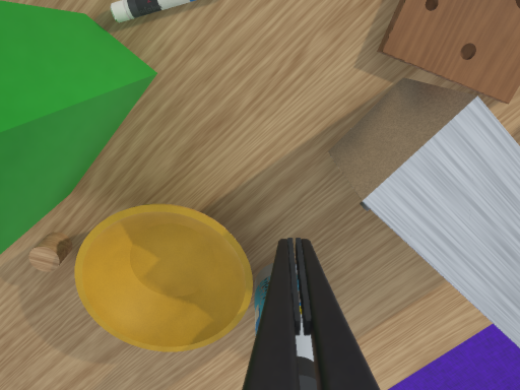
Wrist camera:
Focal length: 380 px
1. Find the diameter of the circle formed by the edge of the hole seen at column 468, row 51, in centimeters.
around 0.9 cm
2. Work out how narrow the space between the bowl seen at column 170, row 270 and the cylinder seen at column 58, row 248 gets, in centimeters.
around 2.0 cm
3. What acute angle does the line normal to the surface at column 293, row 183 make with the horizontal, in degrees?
around 90 degrees
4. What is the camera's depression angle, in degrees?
around 67 degrees
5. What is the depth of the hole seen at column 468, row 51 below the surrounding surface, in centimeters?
around 0.4 cm
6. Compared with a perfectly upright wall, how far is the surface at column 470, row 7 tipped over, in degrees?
around 90 degrees
